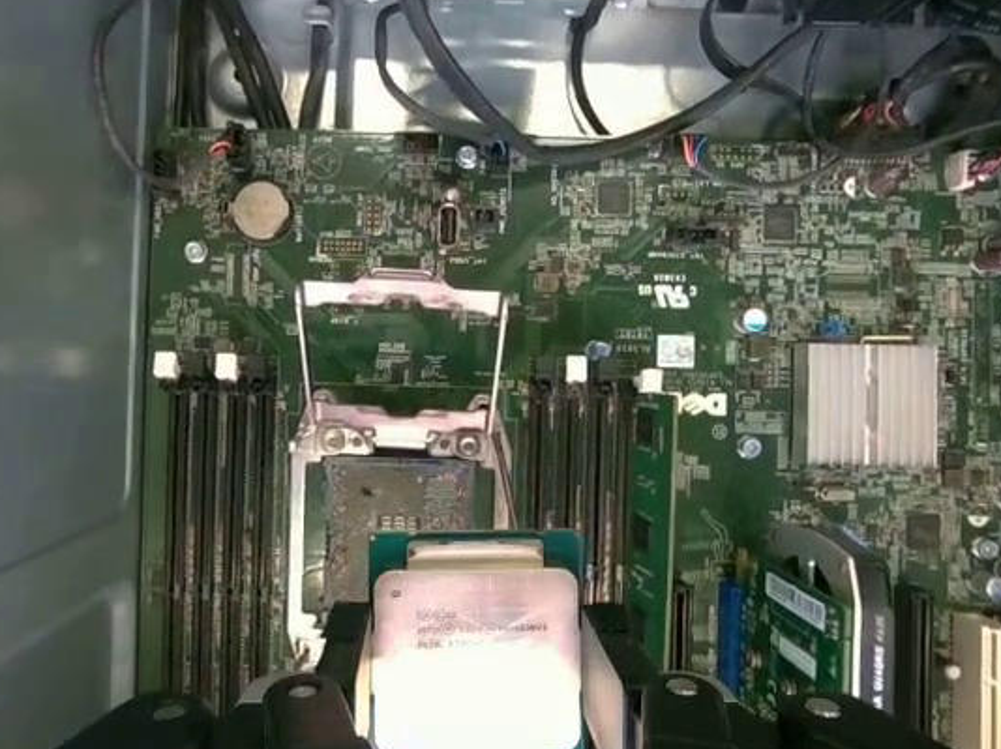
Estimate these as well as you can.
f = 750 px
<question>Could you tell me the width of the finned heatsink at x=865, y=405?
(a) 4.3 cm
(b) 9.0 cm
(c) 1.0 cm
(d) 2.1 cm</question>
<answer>a</answer>
